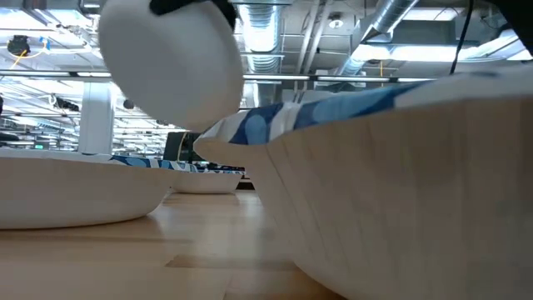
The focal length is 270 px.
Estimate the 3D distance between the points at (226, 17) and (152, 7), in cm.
11.5
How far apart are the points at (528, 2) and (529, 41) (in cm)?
5.2
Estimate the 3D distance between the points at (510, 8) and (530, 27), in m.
0.036
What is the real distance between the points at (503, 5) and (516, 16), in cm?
2.2
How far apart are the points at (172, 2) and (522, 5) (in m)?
0.421
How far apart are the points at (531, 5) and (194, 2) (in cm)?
40.6
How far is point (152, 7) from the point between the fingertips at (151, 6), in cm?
0.2
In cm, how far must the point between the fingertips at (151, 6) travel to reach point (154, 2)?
0.5
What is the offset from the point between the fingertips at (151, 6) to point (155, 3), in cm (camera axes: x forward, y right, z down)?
-0.3, 0.4, 0.0
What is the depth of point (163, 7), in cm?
22.6
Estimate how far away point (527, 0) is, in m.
0.335
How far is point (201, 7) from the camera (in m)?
0.253
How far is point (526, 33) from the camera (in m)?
0.358
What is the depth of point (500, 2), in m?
0.357
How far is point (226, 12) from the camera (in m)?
0.316
